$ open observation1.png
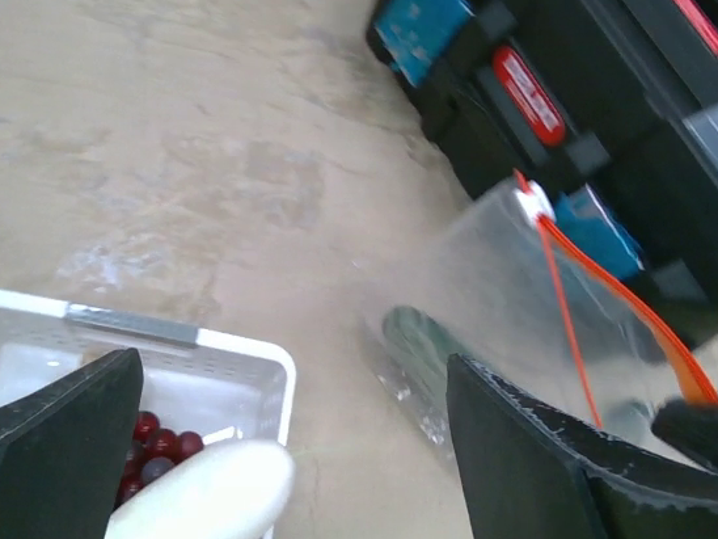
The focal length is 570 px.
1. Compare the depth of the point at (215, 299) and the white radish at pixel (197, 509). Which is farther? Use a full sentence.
Of the point at (215, 299) and the white radish at pixel (197, 509), the camera is farther from the point at (215, 299).
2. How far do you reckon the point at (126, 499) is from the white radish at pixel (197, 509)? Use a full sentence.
distance from the point at (126, 499) to the white radish at pixel (197, 509) is roughly 0.066 m
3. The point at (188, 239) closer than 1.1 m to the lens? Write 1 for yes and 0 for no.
1
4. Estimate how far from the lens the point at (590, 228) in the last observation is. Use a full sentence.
The picture puts the point at (590, 228) in the last observation at a depth of 0.401 m.
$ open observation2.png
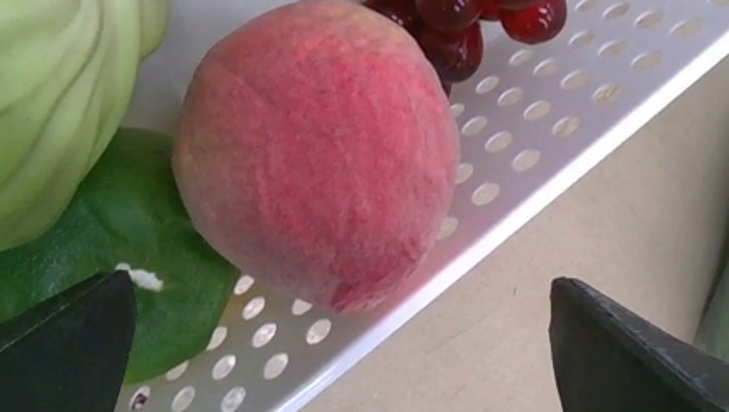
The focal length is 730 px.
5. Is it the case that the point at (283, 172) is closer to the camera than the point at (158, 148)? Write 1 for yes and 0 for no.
1
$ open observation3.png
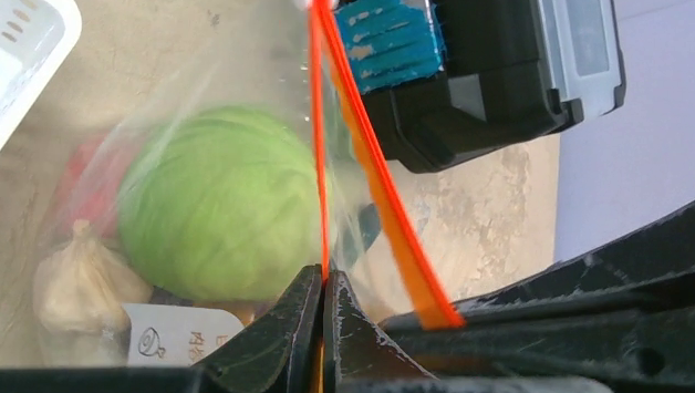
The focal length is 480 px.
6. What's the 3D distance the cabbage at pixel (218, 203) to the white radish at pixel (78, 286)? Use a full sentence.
Measured point to point, the cabbage at pixel (218, 203) and the white radish at pixel (78, 286) are 0.075 m apart.
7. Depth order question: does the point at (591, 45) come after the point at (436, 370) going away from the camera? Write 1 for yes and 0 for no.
1
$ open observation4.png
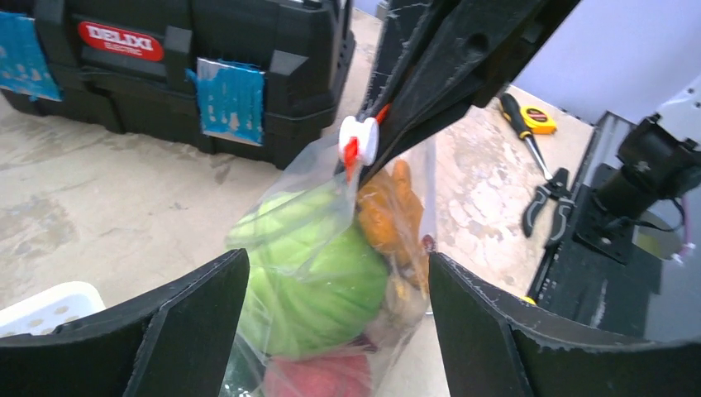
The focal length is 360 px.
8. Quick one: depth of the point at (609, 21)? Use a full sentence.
The point at (609, 21) lies at roughly 0.629 m from the camera.
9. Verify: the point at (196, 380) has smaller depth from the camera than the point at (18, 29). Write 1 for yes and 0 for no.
1
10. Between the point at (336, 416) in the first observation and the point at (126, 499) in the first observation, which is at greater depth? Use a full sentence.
Between the point at (126, 499) in the first observation and the point at (336, 416) in the first observation, the one that lies farther from the camera is the point at (336, 416) in the first observation.
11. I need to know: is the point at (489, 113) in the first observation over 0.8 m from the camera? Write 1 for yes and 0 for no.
0
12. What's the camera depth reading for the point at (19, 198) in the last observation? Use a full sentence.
The point at (19, 198) in the last observation appears at a camera distance of 0.373 m.
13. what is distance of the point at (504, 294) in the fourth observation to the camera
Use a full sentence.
The distance from the camera to the point at (504, 294) in the fourth observation is 0.098 m.
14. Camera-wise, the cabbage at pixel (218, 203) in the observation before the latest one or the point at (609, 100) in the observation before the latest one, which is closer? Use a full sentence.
Measured from the camera, the closer of the cabbage at pixel (218, 203) in the observation before the latest one and the point at (609, 100) in the observation before the latest one is the cabbage at pixel (218, 203) in the observation before the latest one.
